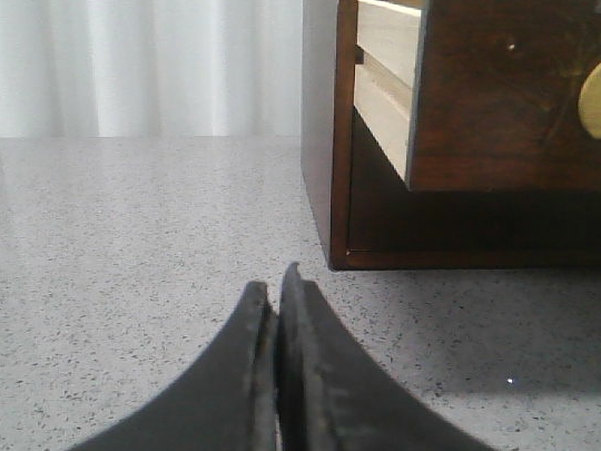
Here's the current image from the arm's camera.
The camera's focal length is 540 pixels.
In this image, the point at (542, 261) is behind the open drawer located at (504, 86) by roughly 8.1 inches.
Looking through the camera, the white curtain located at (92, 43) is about 28.7 inches away.
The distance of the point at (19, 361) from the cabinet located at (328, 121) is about 9.3 inches.
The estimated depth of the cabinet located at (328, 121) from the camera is 14.7 inches.
